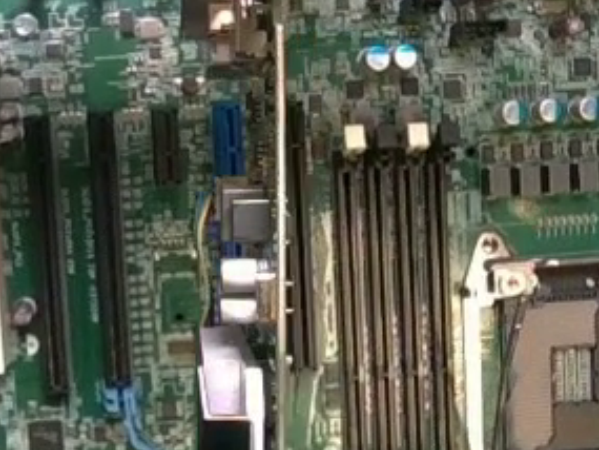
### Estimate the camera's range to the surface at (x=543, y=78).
29.5 centimetres or so.

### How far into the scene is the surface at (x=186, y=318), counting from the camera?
Close to 27.6 centimetres.

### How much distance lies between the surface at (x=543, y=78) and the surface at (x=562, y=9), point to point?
My estimate is 2.4 centimetres.

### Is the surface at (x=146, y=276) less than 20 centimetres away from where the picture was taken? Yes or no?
No.

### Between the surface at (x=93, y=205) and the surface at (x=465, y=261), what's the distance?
About 12.8 centimetres.

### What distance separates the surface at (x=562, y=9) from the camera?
I'd estimate 29.3 centimetres.

